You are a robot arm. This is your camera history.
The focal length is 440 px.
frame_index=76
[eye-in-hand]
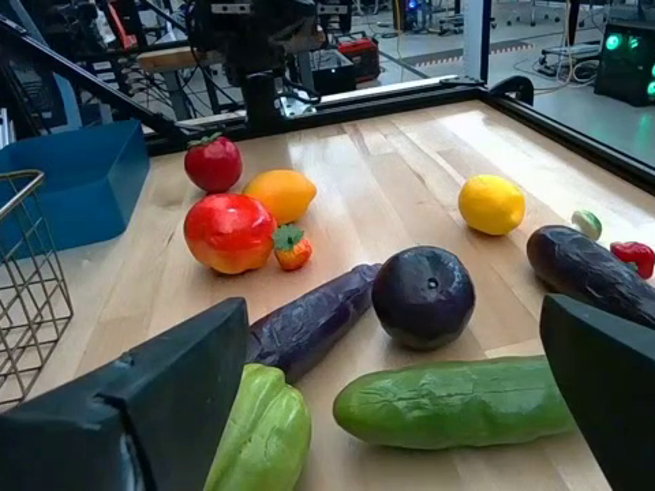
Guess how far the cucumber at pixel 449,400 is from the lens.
approximately 21.8 cm
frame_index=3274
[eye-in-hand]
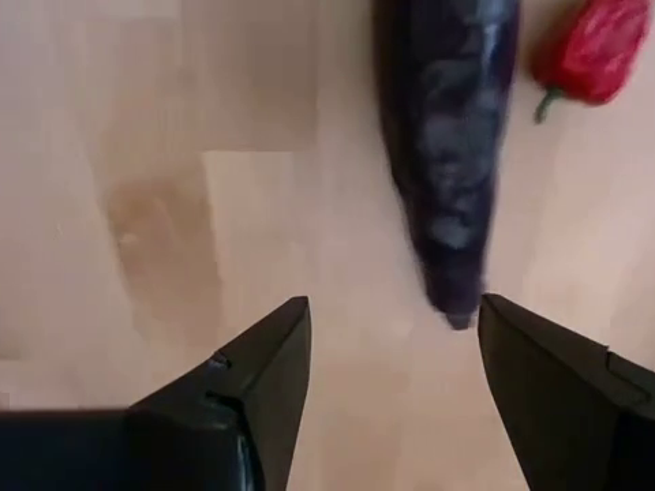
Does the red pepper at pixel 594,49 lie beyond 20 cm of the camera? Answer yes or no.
no
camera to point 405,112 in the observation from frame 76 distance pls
approximately 73.2 cm
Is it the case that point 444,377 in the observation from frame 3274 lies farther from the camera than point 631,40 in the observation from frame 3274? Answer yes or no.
yes
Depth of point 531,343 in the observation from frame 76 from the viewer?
approximately 28.3 cm
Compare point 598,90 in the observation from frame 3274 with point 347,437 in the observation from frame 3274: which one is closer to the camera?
point 598,90 in the observation from frame 3274
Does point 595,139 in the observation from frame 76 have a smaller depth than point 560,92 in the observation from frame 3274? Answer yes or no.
no
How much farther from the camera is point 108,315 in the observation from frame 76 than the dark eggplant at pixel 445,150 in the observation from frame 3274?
23.5 cm
